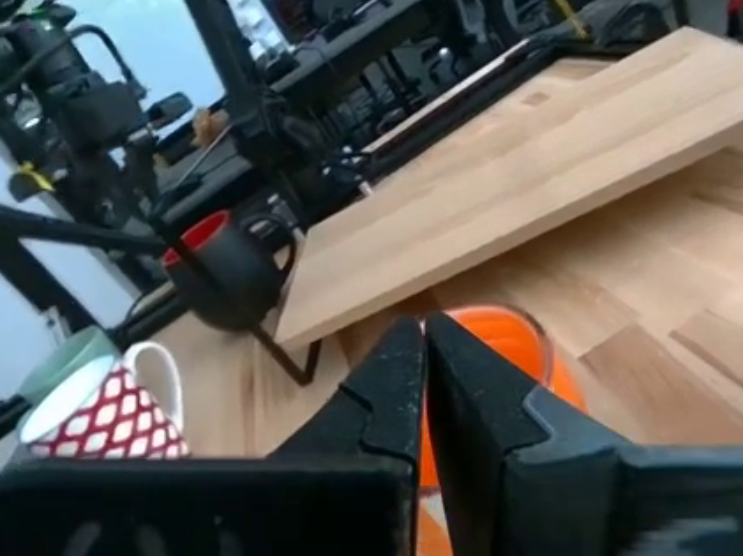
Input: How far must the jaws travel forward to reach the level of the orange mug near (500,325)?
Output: 10.5 cm
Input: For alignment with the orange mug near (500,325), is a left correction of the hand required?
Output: No
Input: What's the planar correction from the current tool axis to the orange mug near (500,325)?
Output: Right: 4.2 cm, then down: 5.6 cm
